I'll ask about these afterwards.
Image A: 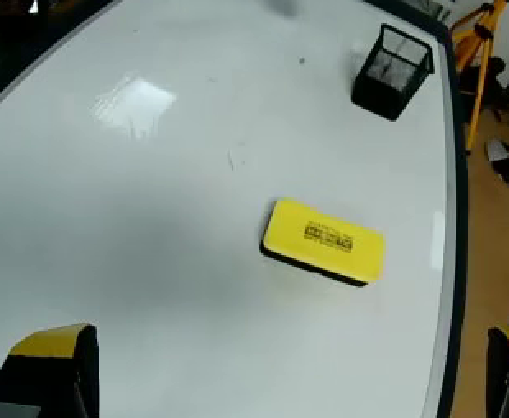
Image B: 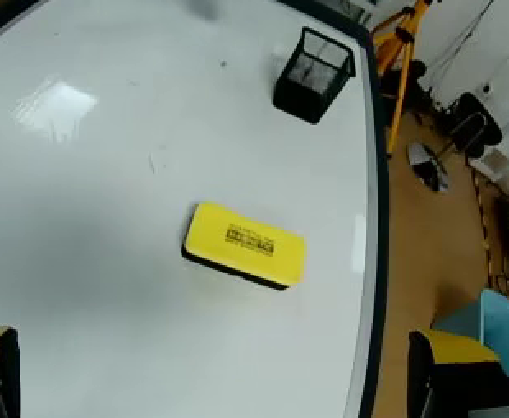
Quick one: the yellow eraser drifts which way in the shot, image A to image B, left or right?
left

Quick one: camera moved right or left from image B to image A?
left

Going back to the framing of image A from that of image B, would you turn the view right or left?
left

